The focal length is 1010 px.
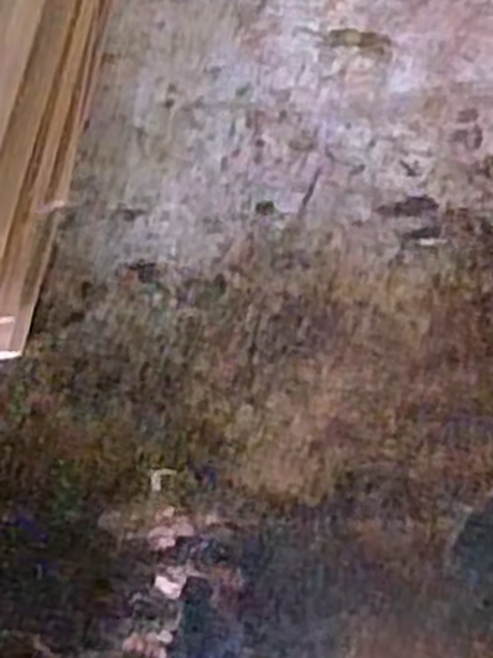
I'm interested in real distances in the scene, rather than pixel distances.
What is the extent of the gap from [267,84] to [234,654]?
31.1 centimetres

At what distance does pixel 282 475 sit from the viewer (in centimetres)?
48.0

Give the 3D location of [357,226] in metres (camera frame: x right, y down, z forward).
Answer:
(0.059, -0.055, 0.536)

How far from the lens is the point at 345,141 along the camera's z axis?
559mm

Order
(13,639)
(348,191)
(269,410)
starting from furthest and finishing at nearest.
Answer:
(348,191), (269,410), (13,639)

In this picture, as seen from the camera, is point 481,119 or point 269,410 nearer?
point 269,410

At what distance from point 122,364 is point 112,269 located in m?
0.05

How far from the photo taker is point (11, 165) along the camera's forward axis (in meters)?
0.52

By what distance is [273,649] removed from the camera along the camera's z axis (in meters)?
0.45

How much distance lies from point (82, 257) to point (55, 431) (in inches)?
3.65

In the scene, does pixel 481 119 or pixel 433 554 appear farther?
pixel 481 119

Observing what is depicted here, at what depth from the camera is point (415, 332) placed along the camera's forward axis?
508mm

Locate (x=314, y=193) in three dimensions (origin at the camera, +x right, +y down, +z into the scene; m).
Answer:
(0.037, -0.074, 0.546)

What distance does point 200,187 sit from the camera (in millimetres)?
549

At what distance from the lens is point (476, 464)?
476 millimetres

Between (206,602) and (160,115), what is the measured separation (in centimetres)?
26.9

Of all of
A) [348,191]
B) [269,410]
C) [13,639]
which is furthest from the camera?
[348,191]

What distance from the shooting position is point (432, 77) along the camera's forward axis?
57.5 centimetres

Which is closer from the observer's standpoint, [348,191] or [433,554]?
[433,554]

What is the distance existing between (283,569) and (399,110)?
0.26 meters

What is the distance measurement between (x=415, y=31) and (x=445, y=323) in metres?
0.19

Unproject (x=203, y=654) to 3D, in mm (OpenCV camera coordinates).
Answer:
(-19, 138, 447)

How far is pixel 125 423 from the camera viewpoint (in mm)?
492
